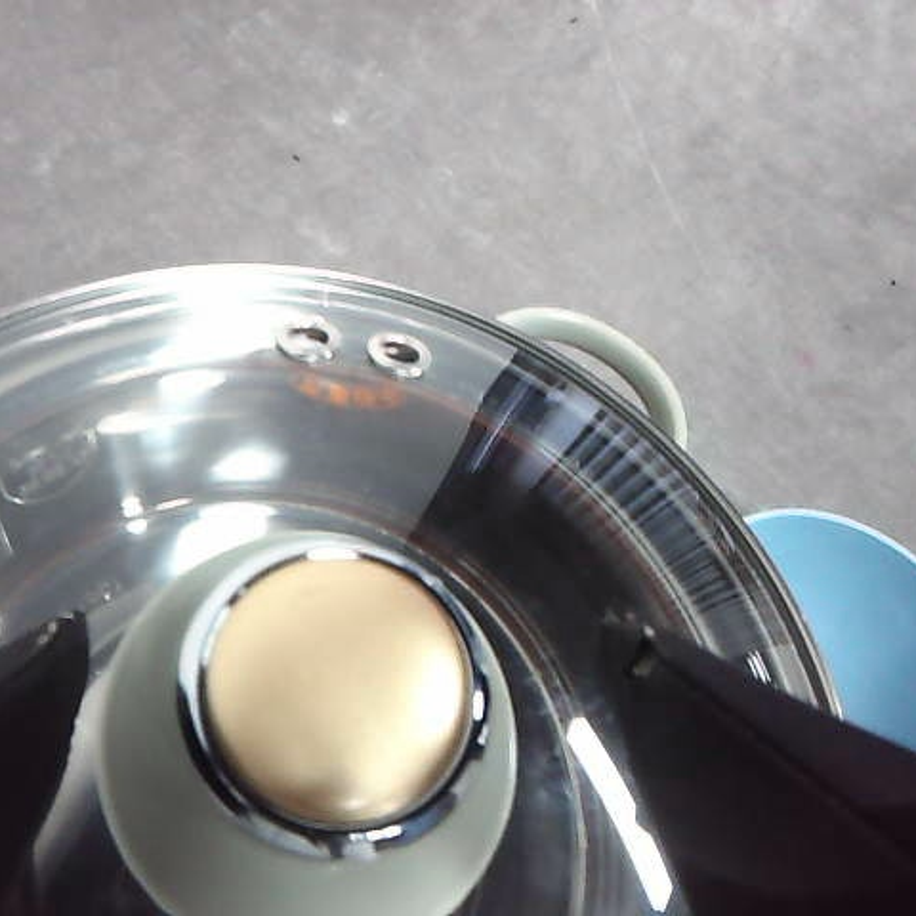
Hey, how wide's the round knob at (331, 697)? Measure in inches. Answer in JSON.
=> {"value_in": 1.6}
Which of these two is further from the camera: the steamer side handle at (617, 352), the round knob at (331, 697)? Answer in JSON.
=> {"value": "steamer side handle"}
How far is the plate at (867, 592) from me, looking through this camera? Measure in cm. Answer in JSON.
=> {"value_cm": 32.5}
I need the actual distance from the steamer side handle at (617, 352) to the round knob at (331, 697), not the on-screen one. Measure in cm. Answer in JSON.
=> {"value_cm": 17.2}
